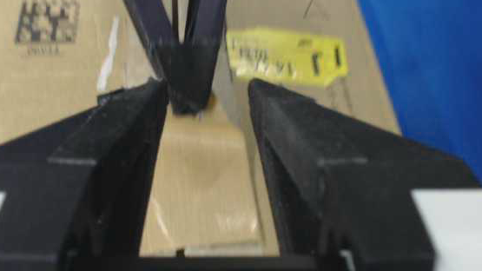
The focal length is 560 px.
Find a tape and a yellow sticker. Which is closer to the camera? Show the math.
Tape: at (200, 176), depth ≈ 23.0 cm
Yellow sticker: at (282, 58), depth ≈ 28.0 cm
Comparison: 23.0 < 28.0
Closer to the camera: tape
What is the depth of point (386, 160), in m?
0.098
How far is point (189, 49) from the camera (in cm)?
18.9
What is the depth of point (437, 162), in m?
0.095
